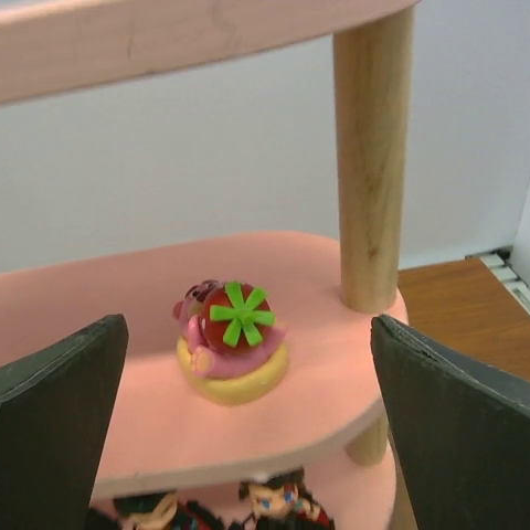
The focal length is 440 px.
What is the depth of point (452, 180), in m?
0.512
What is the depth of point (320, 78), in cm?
43.2
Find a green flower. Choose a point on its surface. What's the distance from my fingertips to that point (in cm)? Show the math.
Where the fingertips would meet: pixel (245, 324), depth ≈ 14.9 cm
Green flower: pixel (244, 314), depth ≈ 17.8 cm
Ahead = object depth - fingertip depth = 17.8 - 14.9 = 2.9 cm
Right of the fingertips ≈ -0.1 cm
Down from the fingertips ≈ -0.1 cm
Distance = √(ahead² + right² + down²) = √(2.9² + (-0.1)² + (-0.1)²) = 2.9 cm
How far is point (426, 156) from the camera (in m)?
0.492
